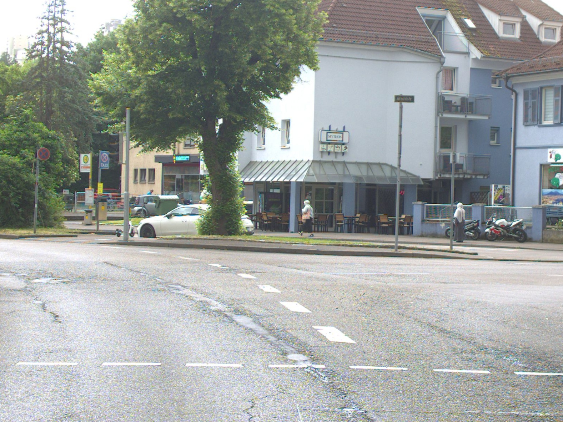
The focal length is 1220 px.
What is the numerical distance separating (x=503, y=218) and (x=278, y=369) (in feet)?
128

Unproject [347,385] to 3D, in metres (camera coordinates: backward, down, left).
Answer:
(-9.58, 1.36, -0.51)

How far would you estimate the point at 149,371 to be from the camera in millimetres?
10081

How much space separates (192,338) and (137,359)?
1.52 m

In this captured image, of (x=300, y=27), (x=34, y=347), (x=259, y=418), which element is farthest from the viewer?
(x=300, y=27)

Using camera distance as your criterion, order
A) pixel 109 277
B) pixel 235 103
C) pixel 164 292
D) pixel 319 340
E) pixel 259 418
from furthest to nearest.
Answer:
pixel 235 103, pixel 109 277, pixel 164 292, pixel 319 340, pixel 259 418

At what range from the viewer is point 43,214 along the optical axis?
44.3 m

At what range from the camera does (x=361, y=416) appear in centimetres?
830

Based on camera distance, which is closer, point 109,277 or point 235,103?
point 109,277

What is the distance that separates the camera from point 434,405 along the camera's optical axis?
883 cm

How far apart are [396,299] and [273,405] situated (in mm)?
9353

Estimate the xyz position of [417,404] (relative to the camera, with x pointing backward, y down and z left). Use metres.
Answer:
(-8.87, 1.40, -0.99)

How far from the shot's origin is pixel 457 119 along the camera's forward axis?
196 feet

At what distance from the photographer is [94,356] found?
11.0 metres

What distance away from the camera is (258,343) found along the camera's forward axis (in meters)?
12.0

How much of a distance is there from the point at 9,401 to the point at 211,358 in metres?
2.65

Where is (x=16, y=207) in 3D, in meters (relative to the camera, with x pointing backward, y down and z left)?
(-43.46, -0.12, 9.38)

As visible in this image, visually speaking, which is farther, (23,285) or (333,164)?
(333,164)

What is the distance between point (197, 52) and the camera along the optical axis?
37.8m

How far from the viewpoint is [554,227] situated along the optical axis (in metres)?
48.2

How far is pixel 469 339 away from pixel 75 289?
7.18 metres

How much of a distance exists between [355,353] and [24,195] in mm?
33290

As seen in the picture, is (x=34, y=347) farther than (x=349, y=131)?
No
